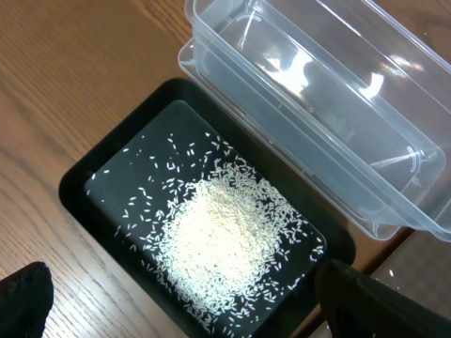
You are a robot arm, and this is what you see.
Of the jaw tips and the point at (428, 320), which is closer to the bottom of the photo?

The point at (428, 320) is closer to the bottom edge than the jaw tips.

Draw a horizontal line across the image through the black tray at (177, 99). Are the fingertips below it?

Yes.

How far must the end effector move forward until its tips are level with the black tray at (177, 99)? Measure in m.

0.290 metres more.

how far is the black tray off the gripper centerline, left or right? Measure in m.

Just about 0.007 metres to the left.

